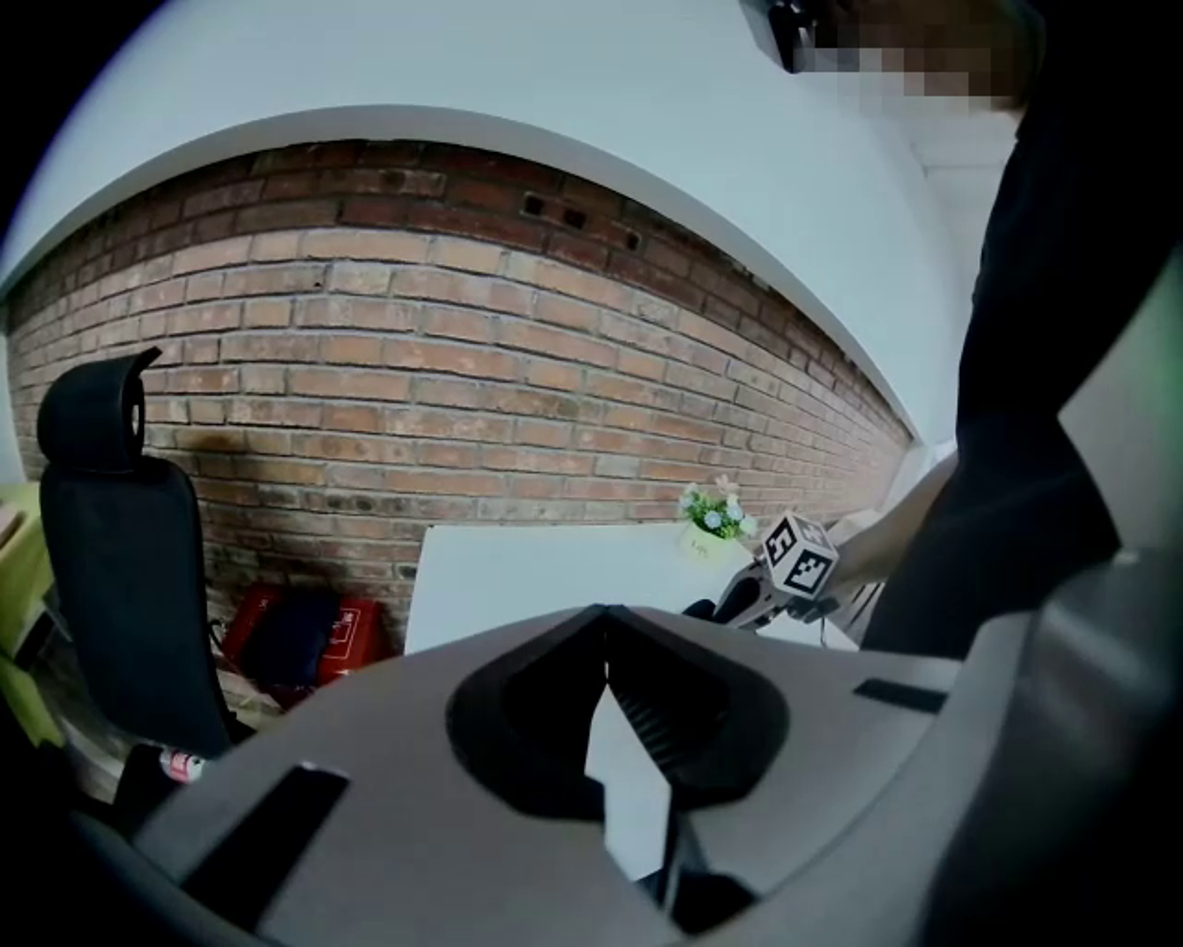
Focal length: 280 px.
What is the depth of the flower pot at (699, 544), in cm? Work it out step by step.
Real size: about 11.1 cm
Edge pixels: (682, 535), (724, 554)
Size in pixels = sqrt((724 - 682)^2 + (554 - 535)^2) = 46 px
Depth = focal length * real size / size in pixels = 280 * 11.1 / 46 = 67.6 cm
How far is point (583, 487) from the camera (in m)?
0.640
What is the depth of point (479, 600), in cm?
40.3
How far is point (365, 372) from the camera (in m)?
0.388
